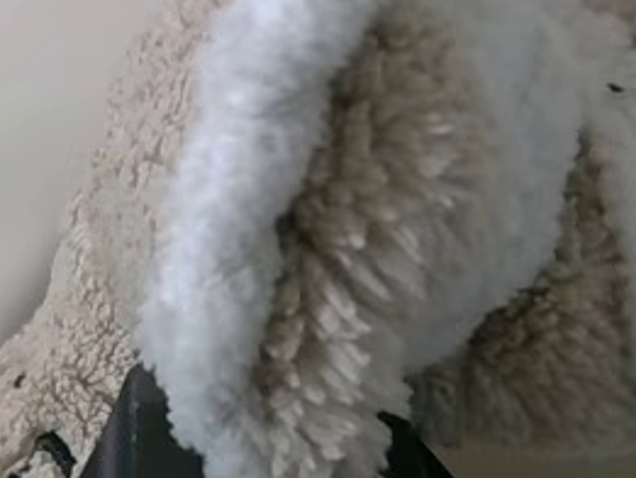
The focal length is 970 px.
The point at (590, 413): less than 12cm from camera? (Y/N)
Y
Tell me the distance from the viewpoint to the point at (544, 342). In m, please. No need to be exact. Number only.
0.08
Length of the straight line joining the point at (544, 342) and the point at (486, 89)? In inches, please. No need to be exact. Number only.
1
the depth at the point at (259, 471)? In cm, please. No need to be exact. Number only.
6
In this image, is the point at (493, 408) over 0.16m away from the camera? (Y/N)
N
